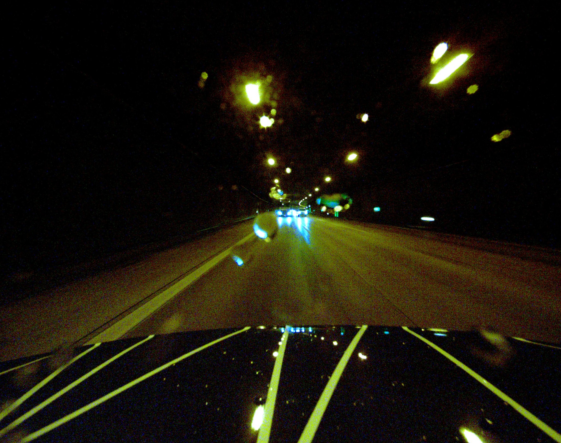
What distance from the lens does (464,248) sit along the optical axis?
844 centimetres

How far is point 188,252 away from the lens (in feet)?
31.4

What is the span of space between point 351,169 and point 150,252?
66.1 ft

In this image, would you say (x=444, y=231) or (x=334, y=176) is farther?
(x=334, y=176)

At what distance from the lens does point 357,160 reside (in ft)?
64.6

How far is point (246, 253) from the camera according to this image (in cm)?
876

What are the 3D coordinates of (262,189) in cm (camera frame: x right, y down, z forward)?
(-328, -603, 4291)

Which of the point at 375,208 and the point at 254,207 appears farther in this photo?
the point at 254,207

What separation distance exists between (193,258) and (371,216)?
23520mm

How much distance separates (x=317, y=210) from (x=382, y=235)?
2573 inches

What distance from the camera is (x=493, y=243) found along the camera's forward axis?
932 cm

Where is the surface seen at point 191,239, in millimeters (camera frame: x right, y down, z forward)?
(-4763, 971, 12443)

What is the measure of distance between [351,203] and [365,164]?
14.6 m

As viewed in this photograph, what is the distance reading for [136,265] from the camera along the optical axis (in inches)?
293

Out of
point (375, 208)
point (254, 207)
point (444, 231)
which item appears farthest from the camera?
point (254, 207)

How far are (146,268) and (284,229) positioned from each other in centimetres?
1208

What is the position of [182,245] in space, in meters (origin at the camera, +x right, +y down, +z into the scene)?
(-4.54, 1.11, 10.81)

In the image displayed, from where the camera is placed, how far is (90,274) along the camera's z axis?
6.20m

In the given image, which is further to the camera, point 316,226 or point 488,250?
point 316,226

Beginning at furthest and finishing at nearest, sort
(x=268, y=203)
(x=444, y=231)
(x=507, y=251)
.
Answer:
(x=268, y=203), (x=444, y=231), (x=507, y=251)

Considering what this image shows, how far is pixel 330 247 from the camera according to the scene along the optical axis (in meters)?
9.51

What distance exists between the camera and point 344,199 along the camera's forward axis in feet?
130

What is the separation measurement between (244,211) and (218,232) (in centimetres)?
1515
